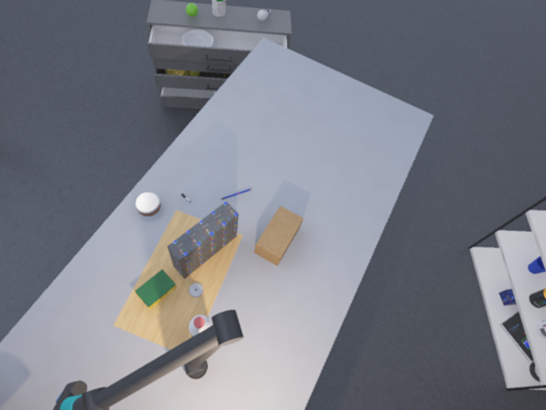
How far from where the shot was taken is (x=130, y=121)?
249.8 centimetres

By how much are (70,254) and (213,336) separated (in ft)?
5.29

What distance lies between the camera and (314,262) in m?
1.37

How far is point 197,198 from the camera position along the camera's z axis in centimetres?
143.6

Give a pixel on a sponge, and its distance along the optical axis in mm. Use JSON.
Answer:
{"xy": [155, 289], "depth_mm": 1228}

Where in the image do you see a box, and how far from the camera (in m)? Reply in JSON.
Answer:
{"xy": [204, 239], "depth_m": 1.169}

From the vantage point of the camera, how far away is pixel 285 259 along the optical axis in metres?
1.36

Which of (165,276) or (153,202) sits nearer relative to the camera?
(165,276)

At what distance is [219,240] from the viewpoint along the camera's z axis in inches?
50.06

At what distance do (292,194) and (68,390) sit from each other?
3.092 ft

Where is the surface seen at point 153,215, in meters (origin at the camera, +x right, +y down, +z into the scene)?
(-0.426, 0.037, 1.379)

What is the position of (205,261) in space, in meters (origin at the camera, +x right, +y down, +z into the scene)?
(-0.231, 0.192, 1.317)

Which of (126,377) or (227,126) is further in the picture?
(227,126)

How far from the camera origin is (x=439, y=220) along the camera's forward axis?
2425 mm

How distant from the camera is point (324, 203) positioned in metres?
1.49

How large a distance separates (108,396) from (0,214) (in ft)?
5.80

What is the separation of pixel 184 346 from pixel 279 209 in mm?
676

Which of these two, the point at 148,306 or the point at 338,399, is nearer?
the point at 148,306

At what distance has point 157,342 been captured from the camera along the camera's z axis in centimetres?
118.7

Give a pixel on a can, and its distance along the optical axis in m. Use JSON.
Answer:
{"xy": [148, 204], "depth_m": 1.362}
